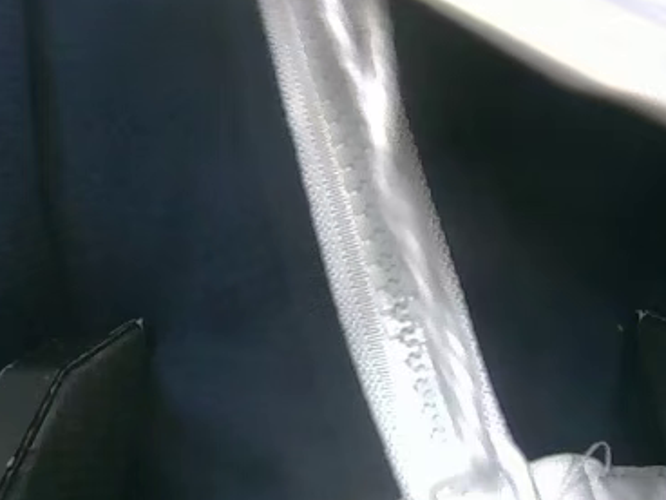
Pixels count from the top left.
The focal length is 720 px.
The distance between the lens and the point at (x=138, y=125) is 10.2 cm.
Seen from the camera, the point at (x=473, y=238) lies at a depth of 10.0 cm.
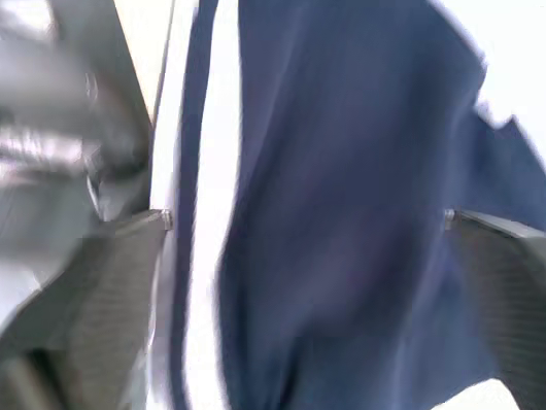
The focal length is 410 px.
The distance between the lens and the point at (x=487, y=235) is 8.5 cm.
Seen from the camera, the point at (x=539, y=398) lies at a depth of 7.0 cm.
